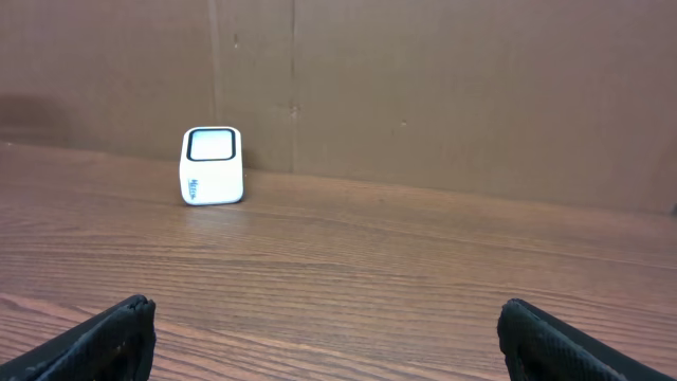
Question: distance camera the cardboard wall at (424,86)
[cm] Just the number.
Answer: 55.4

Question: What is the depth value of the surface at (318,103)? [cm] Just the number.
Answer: 59.4

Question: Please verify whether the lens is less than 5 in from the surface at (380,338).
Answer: no

